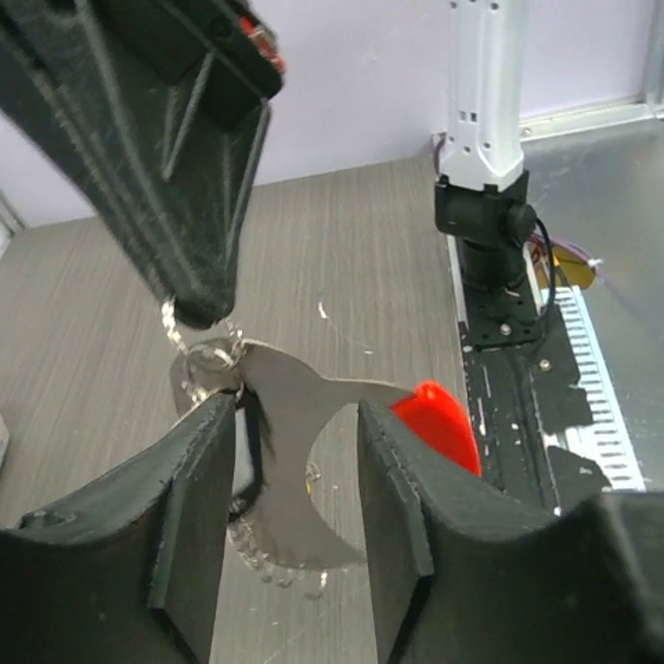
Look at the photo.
Report fingertip-to-red tag at (430,411) range. (Unit: metres) Reply in plain English.

The gap between the jaw tips and the red tag at (430,411) is about 0.04 meters.

